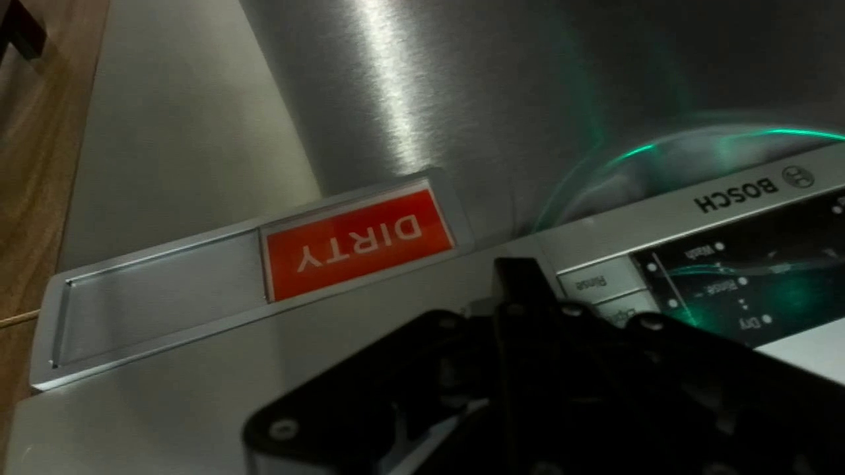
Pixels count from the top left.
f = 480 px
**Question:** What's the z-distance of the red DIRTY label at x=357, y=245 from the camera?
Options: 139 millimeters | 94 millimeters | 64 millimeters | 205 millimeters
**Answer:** 205 millimeters

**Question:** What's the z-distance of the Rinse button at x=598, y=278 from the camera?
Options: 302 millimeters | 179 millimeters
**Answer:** 179 millimeters

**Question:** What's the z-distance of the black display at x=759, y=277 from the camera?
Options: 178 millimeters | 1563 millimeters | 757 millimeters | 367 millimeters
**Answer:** 178 millimeters

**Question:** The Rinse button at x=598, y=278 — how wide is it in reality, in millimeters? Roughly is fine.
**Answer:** 14 millimeters

